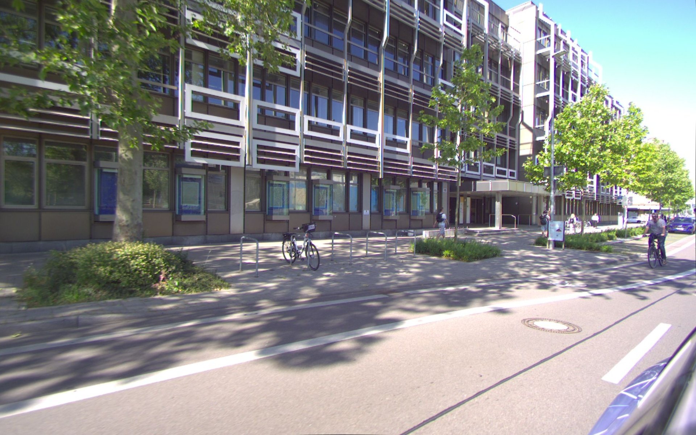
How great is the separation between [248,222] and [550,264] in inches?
447

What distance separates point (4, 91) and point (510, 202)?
3720 cm

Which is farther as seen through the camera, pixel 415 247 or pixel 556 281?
pixel 415 247

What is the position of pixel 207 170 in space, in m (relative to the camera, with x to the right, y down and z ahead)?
(-5.36, -1.63, 14.18)

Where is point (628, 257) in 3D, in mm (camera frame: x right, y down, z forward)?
(11071, 1649, 13951)

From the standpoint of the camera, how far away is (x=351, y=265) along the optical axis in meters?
10.2

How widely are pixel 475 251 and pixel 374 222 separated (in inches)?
323

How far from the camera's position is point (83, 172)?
462 inches

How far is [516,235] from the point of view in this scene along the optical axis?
22208mm

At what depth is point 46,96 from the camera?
5811 millimetres

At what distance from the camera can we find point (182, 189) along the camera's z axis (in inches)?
536

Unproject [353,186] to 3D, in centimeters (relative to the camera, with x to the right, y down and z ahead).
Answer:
(58, -143, 1963)

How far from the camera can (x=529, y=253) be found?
45.3 ft

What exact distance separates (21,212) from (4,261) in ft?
7.78

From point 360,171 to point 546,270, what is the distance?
435 inches

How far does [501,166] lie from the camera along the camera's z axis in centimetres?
3253

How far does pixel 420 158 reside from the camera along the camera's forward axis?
2106 centimetres

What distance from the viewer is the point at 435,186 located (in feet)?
80.3

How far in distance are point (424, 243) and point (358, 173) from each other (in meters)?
7.24

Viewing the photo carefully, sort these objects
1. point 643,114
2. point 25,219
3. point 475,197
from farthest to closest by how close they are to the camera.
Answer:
point 475,197
point 643,114
point 25,219

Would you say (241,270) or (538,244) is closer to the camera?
(241,270)

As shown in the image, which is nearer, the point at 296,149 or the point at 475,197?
the point at 296,149

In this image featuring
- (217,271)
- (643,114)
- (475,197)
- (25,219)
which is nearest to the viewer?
(217,271)
